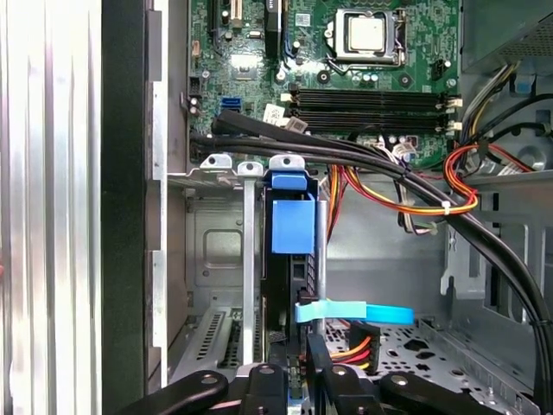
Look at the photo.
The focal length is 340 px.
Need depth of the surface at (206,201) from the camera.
I'd estimate 12.5 in.
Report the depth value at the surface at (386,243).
13.0 in.
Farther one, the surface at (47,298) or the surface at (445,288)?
The surface at (47,298).
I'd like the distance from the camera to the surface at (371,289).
I'd say 12.9 in.
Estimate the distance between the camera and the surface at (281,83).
Roughly 12.0 in.
